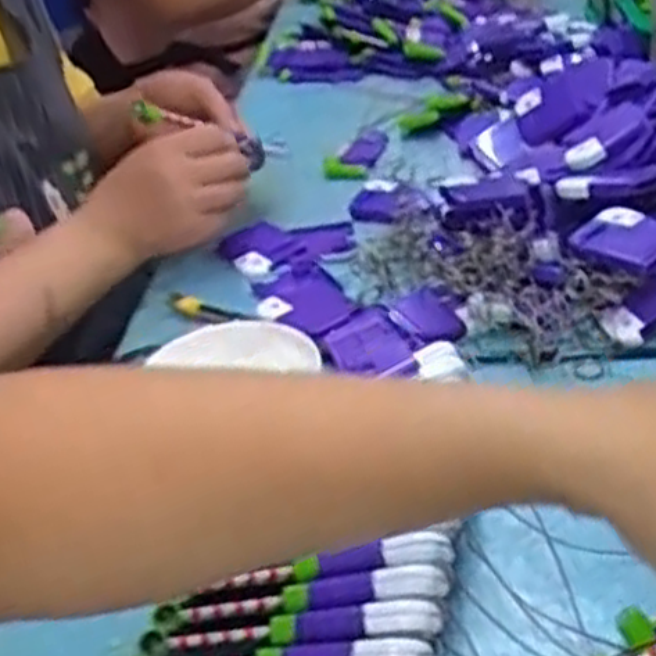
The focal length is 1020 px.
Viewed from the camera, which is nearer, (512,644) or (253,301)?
(512,644)

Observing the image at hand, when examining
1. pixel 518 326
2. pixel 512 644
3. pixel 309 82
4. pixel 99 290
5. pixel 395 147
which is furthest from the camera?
pixel 309 82

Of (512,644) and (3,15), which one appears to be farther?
(3,15)

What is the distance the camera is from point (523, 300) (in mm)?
635

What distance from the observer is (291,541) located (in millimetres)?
344

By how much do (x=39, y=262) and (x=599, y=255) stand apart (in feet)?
1.269

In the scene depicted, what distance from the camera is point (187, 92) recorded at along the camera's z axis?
2.750 feet

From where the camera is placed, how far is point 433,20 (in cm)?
121.0

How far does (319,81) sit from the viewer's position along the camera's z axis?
3.931 ft

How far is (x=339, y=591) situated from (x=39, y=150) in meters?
0.529

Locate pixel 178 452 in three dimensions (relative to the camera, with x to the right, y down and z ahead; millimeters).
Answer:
(-44, 37, 313)

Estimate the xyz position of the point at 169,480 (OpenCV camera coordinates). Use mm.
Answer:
(-47, 46, 318)

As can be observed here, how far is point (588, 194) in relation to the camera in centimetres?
67.3

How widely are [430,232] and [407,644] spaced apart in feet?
1.329

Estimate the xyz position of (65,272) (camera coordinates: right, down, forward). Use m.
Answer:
(-0.186, -0.040, 0.749)

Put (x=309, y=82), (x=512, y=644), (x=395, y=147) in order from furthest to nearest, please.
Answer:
1. (x=309, y=82)
2. (x=395, y=147)
3. (x=512, y=644)

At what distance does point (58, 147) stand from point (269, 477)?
630 mm

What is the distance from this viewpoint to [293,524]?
0.337 meters

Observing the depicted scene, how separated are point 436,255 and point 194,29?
1.024m

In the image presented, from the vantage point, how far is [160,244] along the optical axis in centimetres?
75.7

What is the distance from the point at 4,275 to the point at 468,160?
40.8 cm

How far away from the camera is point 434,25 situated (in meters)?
1.196

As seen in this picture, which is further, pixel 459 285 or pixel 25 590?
pixel 459 285
